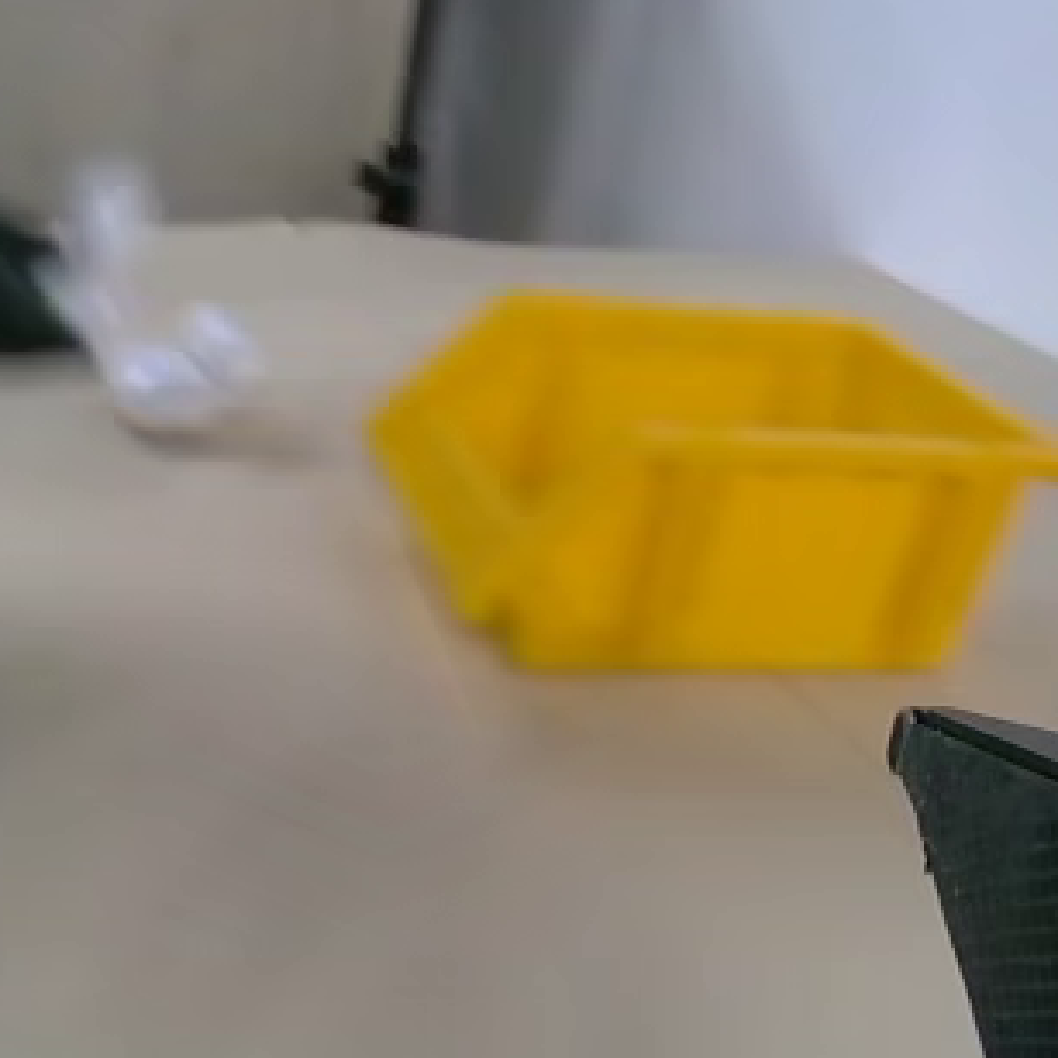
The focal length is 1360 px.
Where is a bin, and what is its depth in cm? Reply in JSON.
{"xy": [735, 491], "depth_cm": 36.9}
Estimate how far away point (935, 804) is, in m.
0.10
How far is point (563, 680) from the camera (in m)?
0.40
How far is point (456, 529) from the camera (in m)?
0.40
